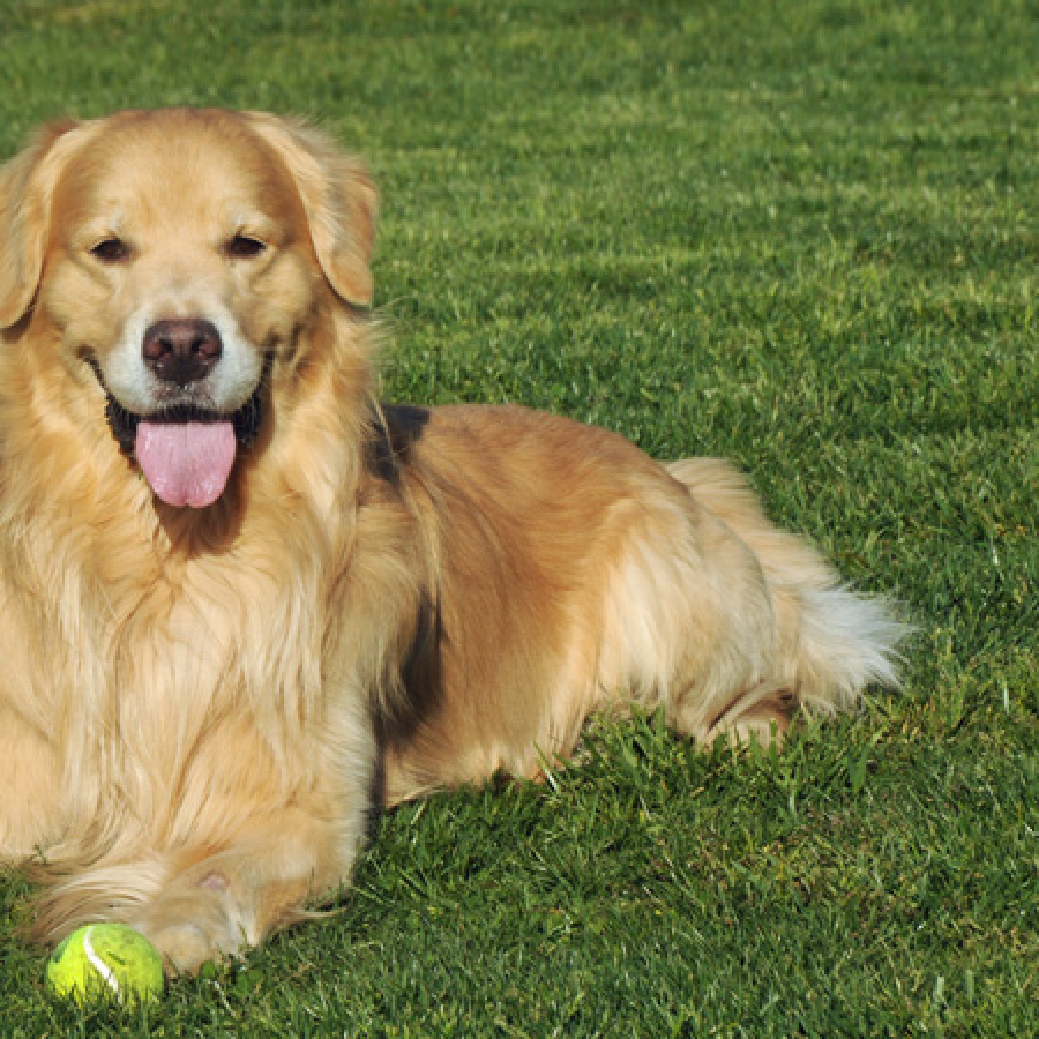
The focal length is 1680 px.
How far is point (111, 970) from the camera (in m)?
3.156
